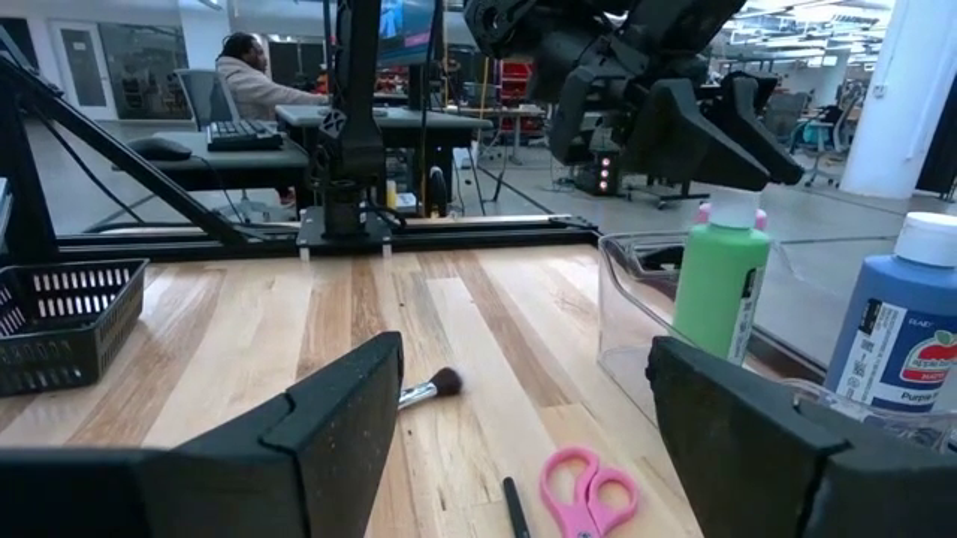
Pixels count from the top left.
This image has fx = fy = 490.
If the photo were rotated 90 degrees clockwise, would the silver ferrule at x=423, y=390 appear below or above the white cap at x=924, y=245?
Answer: above
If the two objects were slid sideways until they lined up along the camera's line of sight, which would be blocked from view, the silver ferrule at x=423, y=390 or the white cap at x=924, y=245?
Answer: the silver ferrule
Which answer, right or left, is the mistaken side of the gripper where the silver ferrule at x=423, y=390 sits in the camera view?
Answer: right
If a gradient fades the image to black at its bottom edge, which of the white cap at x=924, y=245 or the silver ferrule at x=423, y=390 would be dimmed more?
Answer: the silver ferrule
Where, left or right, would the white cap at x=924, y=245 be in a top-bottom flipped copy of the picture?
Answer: right
